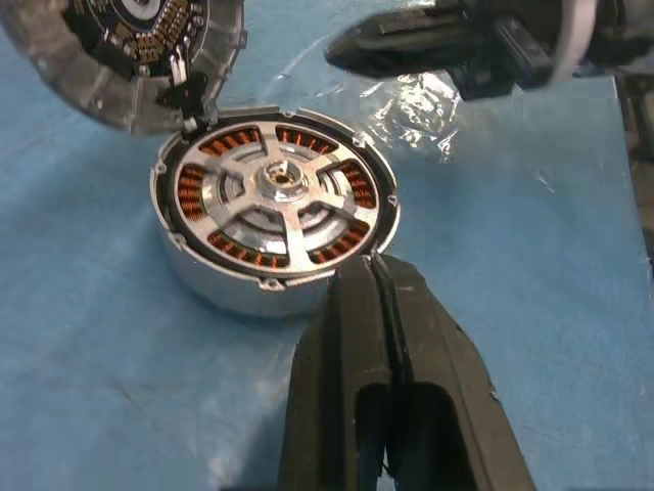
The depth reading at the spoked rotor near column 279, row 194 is 15.2 cm.
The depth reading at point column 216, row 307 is 15.3 cm.
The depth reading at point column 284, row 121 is 17.9 cm.
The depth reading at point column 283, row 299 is 13.6 cm.
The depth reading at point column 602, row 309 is 20.2 cm.
